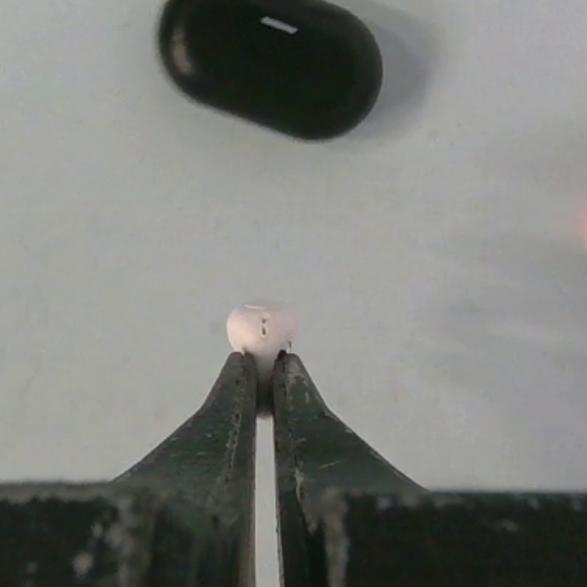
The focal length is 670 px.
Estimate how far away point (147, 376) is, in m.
0.230
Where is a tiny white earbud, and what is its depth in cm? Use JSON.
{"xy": [260, 326], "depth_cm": 14.7}
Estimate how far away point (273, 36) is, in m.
0.186
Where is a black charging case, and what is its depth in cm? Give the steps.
Position in the image: (270, 53)
Edge pixels: (162, 14), (377, 94)
Size in the image = √((377 - 162)² + (94 - 14)²) = 229 px
True size ≈ 6.5 cm
Distance from the camera = focal length × true size / size in the image = 670 × 6.5 / 229 = 19.0 cm
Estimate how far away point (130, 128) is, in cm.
21.3
